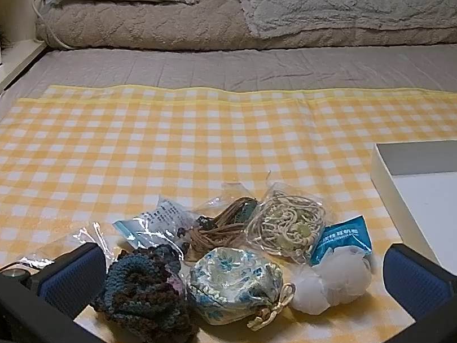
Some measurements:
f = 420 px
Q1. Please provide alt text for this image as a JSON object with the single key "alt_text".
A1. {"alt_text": "Assorted small soft items and plastic packets on a yellow and white checked cloth, seen between two gripper jaws."}

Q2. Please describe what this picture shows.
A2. Several small items, including a patterned drawstring pouch, a dark textured bundle and some clear plastic packets, lie on a checked cloth between the jaws of a gripper, with a white open box to the right.

Q3. The object located at <234, 285> — how wide is it in reality (mm)? Return JSON.
A3. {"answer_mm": 87}

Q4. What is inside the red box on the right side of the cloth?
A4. The box on the right is white, not red, and no contents are visible in it.

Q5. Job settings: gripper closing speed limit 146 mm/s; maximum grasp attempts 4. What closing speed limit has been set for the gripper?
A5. The gripper closing speed limit is 146 mm/s.

